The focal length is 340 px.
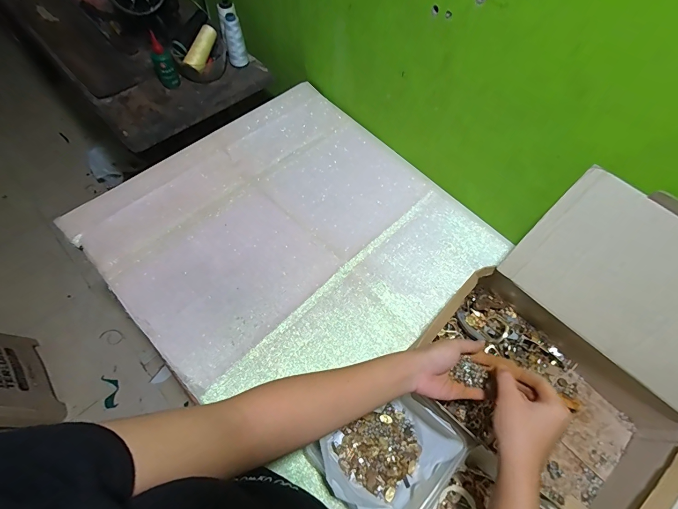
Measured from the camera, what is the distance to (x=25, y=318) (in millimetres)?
1410

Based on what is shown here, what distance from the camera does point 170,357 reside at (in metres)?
0.546

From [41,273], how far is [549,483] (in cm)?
188.6

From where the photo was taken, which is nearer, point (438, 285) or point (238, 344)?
point (238, 344)

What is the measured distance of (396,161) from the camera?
75.9 cm

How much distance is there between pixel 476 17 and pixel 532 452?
1.788 feet

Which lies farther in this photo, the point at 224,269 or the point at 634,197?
the point at 224,269

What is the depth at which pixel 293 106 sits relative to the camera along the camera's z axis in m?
0.819

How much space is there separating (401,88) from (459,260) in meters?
0.350

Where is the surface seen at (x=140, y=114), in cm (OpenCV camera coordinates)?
(-45.6, -32.3, 79.3)

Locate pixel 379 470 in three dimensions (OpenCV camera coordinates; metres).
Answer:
(0.057, 0.299, 0.478)

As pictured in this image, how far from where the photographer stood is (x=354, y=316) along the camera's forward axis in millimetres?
594

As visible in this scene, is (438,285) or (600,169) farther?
(438,285)

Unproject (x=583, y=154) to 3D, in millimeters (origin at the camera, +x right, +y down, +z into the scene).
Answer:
(341, -139, 482)

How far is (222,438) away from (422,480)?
0.312 m

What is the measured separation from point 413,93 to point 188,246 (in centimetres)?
51.3

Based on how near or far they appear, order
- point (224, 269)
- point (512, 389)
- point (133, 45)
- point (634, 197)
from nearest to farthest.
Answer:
point (512, 389) → point (634, 197) → point (224, 269) → point (133, 45)

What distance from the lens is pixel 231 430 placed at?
0.298 meters

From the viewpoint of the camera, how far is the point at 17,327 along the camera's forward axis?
1.386 meters

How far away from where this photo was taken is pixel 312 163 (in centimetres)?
74.9

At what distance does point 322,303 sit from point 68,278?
144.2cm

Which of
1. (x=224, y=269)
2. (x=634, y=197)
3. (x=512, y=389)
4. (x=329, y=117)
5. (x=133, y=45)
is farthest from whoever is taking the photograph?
(x=133, y=45)

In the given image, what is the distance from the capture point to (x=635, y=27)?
37.0cm
